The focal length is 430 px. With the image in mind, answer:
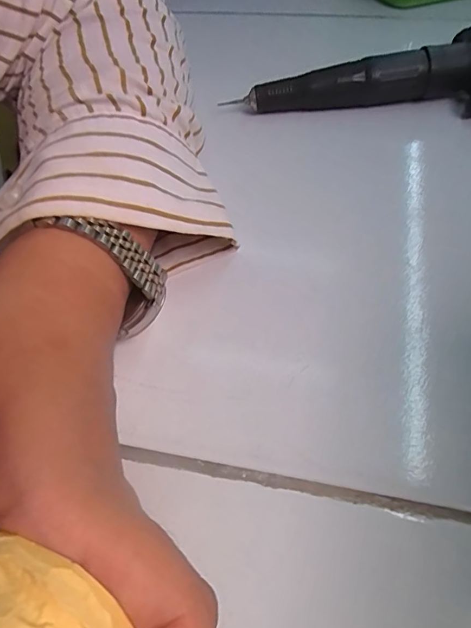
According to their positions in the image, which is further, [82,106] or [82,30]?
[82,30]

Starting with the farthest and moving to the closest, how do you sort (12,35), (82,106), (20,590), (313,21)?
1. (313,21)
2. (12,35)
3. (82,106)
4. (20,590)

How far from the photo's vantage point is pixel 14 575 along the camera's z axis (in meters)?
0.09

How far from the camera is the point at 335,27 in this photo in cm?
37.8

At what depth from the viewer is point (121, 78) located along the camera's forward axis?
0.19 meters

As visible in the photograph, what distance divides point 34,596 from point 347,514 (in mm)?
96

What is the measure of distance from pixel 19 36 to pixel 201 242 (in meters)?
0.13

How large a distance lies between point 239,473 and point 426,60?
0.869 ft

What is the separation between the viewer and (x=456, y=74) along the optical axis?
0.27 m

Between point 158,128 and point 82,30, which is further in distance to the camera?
point 82,30

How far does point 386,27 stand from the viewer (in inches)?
14.62

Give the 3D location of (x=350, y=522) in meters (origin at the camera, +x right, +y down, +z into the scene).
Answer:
(0.039, 0.069, 0.139)

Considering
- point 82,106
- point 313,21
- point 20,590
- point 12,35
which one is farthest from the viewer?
point 313,21

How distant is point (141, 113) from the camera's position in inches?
7.22

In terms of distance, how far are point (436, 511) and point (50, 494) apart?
11.8 cm

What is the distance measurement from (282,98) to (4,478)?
0.856 ft

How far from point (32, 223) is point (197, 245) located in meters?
0.09

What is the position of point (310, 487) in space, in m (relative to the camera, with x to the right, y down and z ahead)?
(0.026, 0.060, 0.146)

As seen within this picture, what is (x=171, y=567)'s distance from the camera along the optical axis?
0.319 feet

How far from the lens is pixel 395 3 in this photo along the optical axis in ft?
1.24

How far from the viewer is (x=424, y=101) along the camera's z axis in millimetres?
281

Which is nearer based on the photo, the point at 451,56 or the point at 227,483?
the point at 227,483

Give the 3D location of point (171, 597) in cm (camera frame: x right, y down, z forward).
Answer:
(-1.4, 6.2, 9.3)
